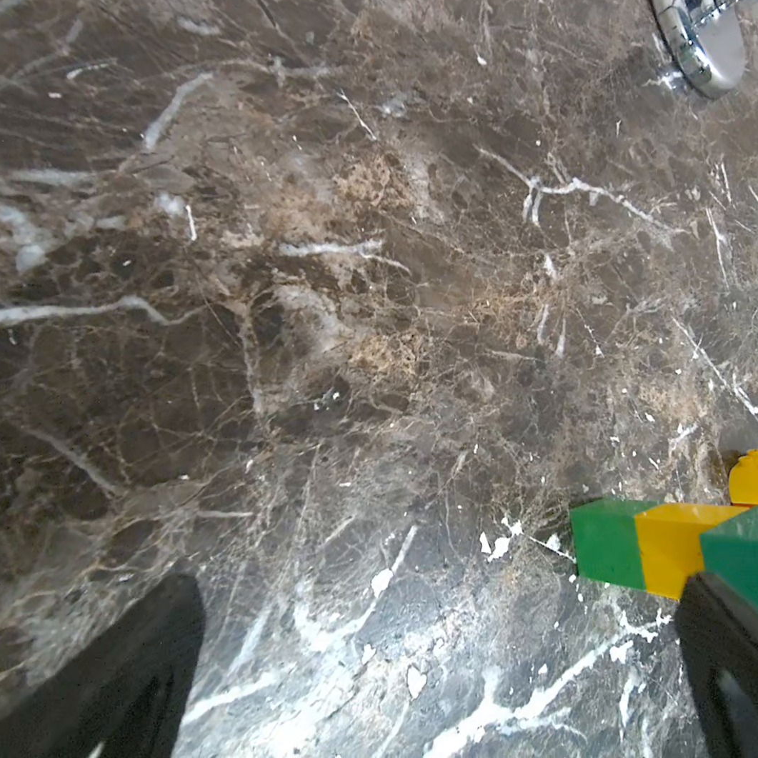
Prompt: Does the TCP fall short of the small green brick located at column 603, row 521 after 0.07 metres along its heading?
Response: yes

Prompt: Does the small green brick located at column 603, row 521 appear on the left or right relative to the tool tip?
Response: right

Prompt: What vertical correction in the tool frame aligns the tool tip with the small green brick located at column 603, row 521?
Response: down by 0.098 metres

